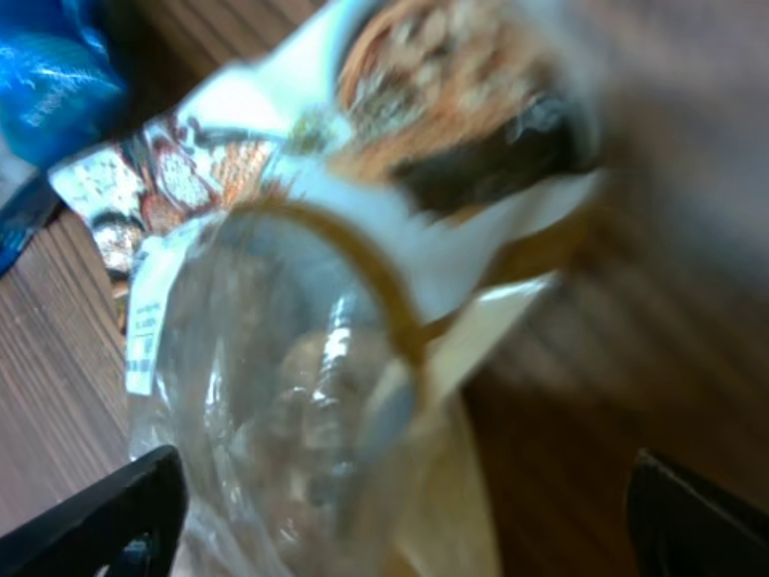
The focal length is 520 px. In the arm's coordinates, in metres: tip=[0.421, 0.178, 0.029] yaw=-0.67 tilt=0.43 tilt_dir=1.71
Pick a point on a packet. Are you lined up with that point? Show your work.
Packet: pixel (8, 82)
Going straight down, the gripper lands at: (445, 416)
Offset right in the image: about -0.091 m
Offset up in the image: about 0.077 m
Image right, in the arm's axes = (cos(yaw), sin(yaw)) = (cos(-0.67), sin(-0.67)) = (0.784, -0.621)
Image up, in the arm's axes = (-sin(yaw), cos(yaw)) = (0.621, 0.784)
Move = offset right * image right + offset up * image up = -0.091 * (0.784, -0.621) + 0.077 * (0.621, 0.784) = (-0.024, 0.117) m
Target = tip + move = (0.421, 0.178) + (-0.024, 0.117) = (0.397, 0.295) m
Length of the move = sqrt((-0.024)^2 + 0.117^2) = 0.119 m
Lined up (within 0.02 m)? 0.119 >= 0.02, so no
